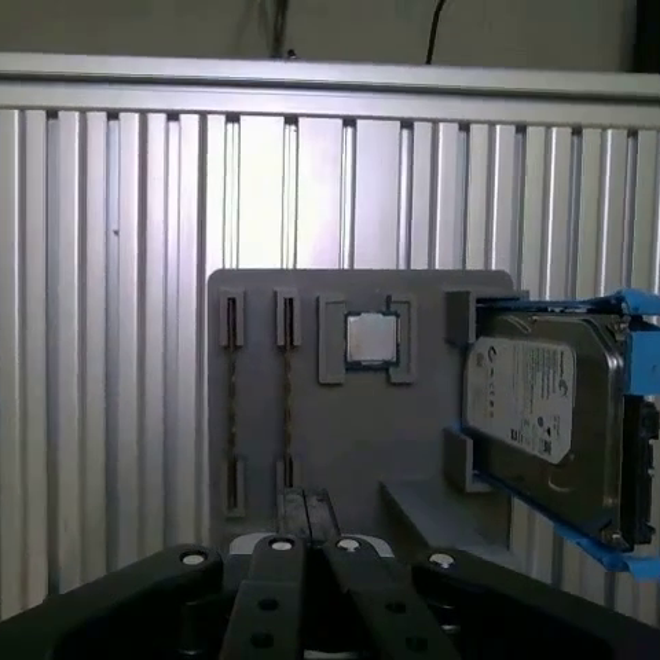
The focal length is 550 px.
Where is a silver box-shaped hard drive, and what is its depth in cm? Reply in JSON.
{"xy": [546, 398], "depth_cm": 26.9}
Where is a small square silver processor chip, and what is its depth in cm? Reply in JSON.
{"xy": [373, 337], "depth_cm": 35.3}
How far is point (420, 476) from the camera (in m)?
0.371
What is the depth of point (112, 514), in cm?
37.2
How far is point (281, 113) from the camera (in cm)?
36.3
